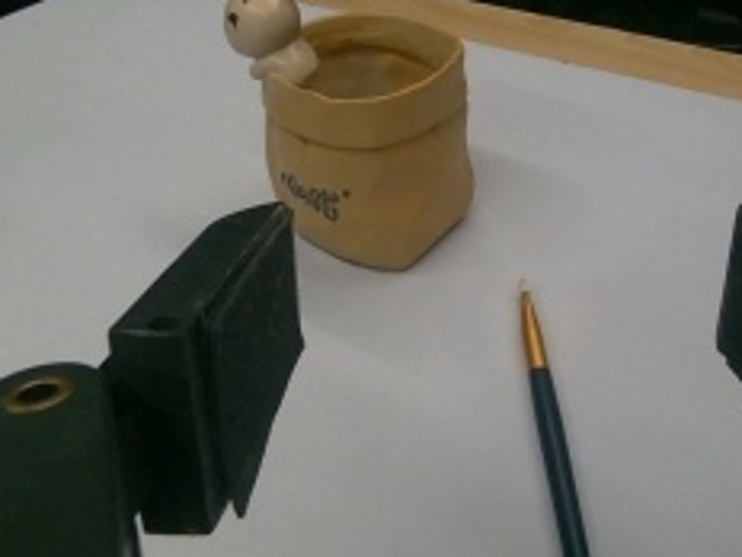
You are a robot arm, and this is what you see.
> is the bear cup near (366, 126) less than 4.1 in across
yep
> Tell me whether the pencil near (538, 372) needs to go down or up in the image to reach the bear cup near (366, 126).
up
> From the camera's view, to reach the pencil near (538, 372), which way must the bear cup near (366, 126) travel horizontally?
right
